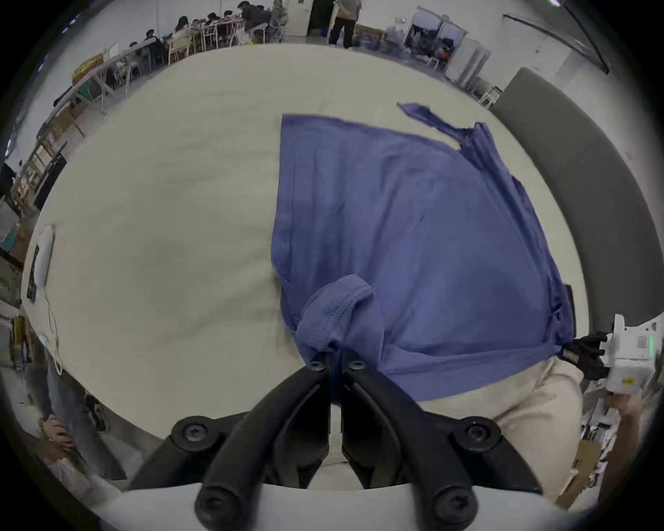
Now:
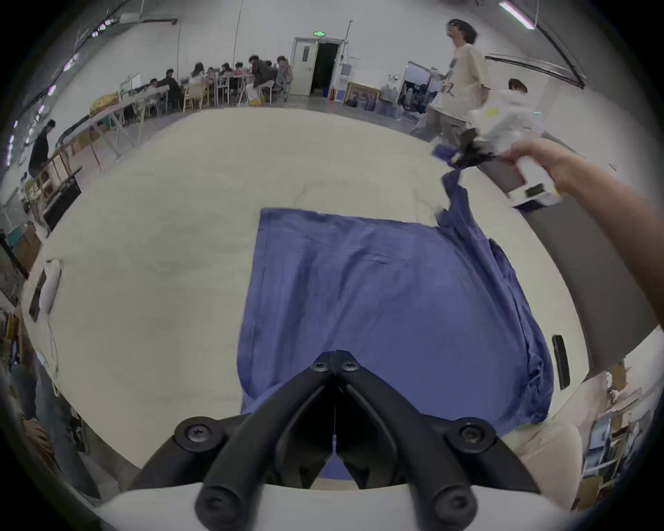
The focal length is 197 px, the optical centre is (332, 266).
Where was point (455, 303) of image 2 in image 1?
[485, 222]
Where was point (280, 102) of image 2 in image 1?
[275, 43]
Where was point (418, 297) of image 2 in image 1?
[453, 209]
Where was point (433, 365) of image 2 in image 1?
[472, 278]
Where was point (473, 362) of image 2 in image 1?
[504, 282]
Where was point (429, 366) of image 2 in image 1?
[468, 278]
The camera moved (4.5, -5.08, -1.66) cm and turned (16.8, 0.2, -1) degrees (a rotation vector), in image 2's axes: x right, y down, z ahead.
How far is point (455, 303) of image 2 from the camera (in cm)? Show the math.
Match in image 1: (485, 222)
Lens distortion: too large to triangulate
Depth by eye ≈ 27.3 cm
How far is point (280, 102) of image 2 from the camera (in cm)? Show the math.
Match in image 1: (275, 43)
Lens distortion: too large to triangulate
Depth by eye ≈ 351.5 cm
